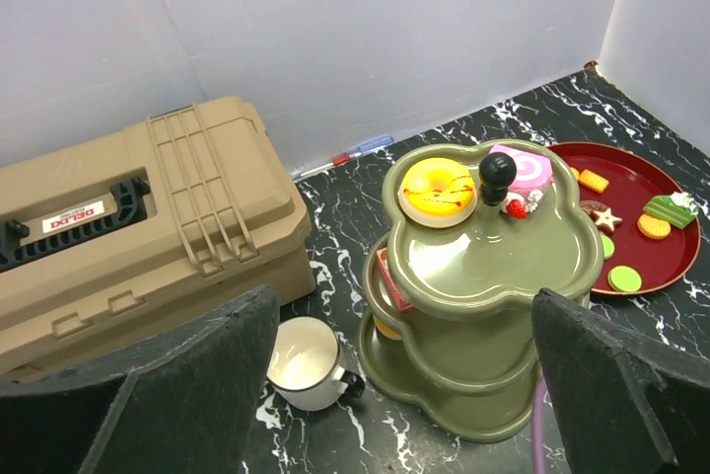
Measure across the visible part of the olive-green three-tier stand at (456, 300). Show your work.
True size ≈ 33.4 cm
Opposite edges: (407, 402), (533, 143)
Size in the image = √((533 − 407)² + (402 − 143)²) = 288 px
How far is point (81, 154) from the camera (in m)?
0.472
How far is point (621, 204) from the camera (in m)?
0.701
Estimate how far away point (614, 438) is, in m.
0.089
